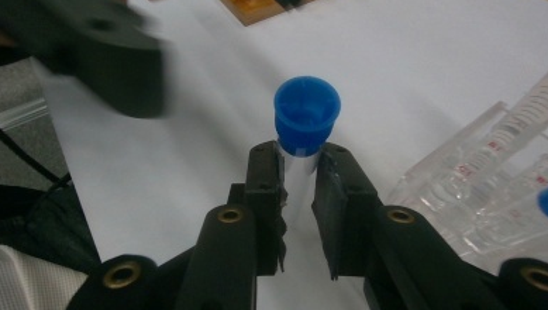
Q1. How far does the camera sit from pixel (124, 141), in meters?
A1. Its depth is about 0.243 m.

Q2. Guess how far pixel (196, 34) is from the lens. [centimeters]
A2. About 31.8 cm from the camera.

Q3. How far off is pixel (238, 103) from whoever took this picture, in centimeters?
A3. Estimated at 26.5 cm.

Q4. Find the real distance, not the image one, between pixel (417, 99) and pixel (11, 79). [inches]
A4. About 59.3 in apart.

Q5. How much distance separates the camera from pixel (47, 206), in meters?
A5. Its depth is about 0.290 m.

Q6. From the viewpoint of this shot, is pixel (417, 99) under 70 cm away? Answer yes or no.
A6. Yes

